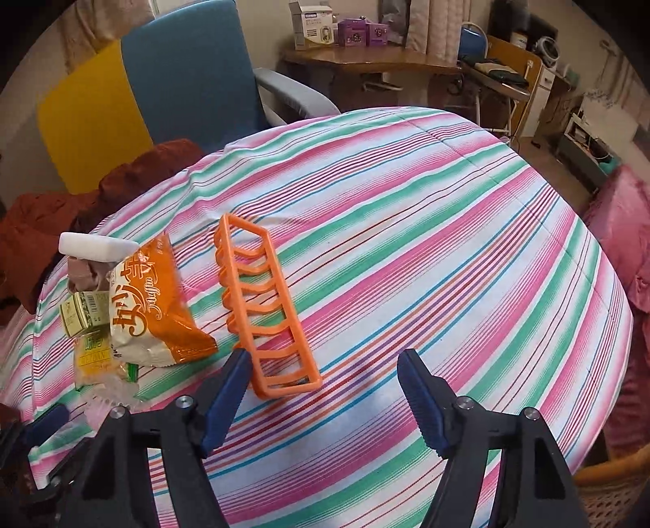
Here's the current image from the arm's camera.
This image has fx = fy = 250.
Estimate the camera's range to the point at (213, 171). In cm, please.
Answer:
26.7cm
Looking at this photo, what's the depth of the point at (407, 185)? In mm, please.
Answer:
239mm
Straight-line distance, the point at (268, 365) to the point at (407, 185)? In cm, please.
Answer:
21.7cm
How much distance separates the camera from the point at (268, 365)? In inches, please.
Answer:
6.4in
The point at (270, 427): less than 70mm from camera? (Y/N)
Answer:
N
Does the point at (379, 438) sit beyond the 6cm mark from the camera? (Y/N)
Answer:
Y
